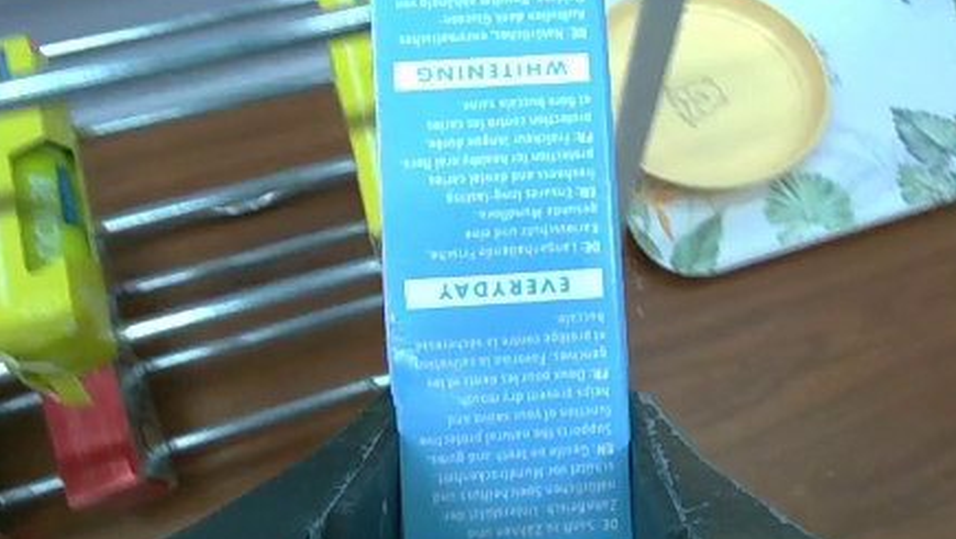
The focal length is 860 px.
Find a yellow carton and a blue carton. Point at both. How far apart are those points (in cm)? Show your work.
Yellow carton: pixel (47, 322), depth: about 33.7 cm
Blue carton: pixel (502, 229), depth: about 11.8 cm
Difference in the image plane: about 20.1 cm
Depth difference = 33.7 - 11.8 = 21.9 cm
Distance = sqrt(difference in the image plane^2 + depth difference^2) = sqrt(20.1^2 + 21.9^2) = 29.7 cm
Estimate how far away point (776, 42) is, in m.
0.709
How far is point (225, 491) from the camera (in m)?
0.532
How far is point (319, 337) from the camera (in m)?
0.582
